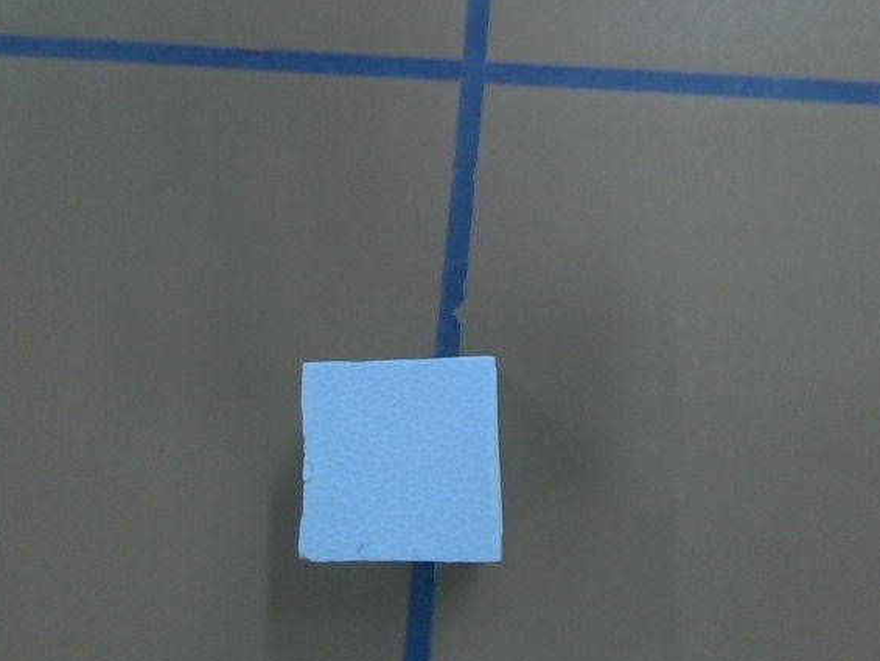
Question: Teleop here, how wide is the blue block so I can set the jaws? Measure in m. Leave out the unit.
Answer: 0.063

